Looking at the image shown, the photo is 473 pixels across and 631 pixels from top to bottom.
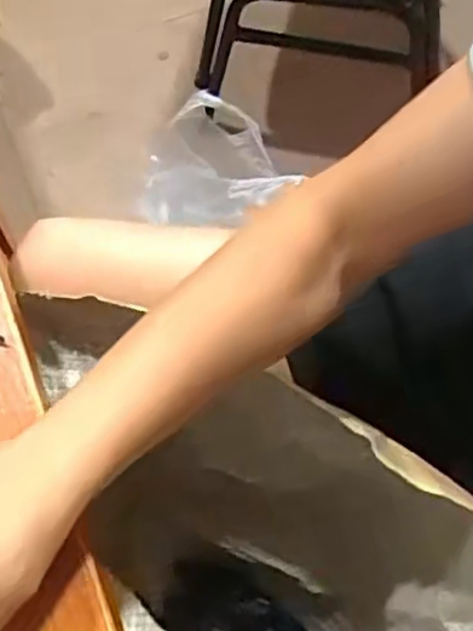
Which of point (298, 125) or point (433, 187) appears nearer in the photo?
point (433, 187)

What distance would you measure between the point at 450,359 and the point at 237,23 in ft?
2.233

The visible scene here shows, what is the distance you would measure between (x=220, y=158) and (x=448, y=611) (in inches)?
30.02

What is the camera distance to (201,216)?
94.2 cm

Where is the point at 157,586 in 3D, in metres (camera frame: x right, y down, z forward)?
(-0.073, 0.249, 0.707)

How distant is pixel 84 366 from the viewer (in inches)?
20.43

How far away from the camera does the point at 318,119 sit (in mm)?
1127

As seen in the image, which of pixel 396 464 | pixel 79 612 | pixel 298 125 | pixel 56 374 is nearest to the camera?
pixel 79 612

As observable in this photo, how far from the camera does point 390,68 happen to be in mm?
1037

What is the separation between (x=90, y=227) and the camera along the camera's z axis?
1.690 feet

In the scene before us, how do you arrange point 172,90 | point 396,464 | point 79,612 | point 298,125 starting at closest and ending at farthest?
point 79,612 < point 396,464 < point 298,125 < point 172,90

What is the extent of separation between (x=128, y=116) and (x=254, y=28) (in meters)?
0.323

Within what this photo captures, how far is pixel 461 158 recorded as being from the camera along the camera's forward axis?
0.338 m

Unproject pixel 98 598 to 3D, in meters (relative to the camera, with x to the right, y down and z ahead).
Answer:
(-0.061, 0.124, 0.336)

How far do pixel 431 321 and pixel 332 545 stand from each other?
0.215 m

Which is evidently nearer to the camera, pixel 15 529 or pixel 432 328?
pixel 15 529

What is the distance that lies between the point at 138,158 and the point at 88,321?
0.814 metres

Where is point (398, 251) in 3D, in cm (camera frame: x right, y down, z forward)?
(8.0, -3.2, 36.4)

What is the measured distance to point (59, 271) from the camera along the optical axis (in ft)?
1.604

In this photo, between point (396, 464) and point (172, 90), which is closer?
point (396, 464)

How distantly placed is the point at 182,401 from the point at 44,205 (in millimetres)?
952

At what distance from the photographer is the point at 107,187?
1248 millimetres

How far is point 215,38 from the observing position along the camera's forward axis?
100.6 centimetres
